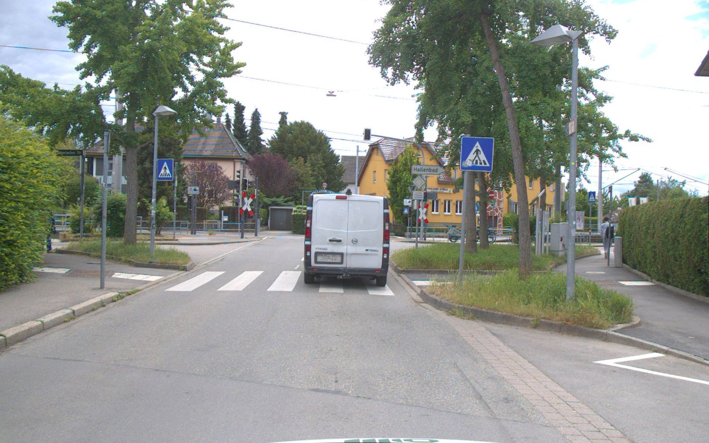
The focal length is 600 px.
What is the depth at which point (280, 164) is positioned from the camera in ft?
216

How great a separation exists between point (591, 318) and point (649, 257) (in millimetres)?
7746

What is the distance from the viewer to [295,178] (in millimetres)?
69927

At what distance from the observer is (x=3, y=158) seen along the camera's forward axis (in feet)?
32.6

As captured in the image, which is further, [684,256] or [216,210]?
[216,210]

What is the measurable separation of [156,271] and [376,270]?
20.3ft

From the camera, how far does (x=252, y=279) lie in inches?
544

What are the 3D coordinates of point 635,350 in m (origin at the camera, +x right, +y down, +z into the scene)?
(3.33, 1.53, 7.22)

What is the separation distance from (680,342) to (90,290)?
9588 millimetres

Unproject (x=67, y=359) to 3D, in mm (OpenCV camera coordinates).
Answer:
(-3118, 1439, 6342)

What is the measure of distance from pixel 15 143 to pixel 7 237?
152 centimetres

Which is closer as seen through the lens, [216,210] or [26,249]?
[26,249]

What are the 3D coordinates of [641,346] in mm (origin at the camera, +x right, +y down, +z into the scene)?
(3504, 1528, 7424)

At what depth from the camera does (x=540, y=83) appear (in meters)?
18.1

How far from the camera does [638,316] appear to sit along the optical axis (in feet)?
28.4

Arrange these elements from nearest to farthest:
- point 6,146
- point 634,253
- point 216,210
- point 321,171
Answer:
1. point 6,146
2. point 634,253
3. point 216,210
4. point 321,171

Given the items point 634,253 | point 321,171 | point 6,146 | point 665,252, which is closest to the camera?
point 6,146

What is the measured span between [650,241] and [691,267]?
2937 millimetres

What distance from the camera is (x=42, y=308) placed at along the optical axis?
889 cm

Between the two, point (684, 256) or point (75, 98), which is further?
point (75, 98)

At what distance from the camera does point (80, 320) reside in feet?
28.6

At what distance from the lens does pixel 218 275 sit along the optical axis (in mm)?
14644

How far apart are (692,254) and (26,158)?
1238 cm
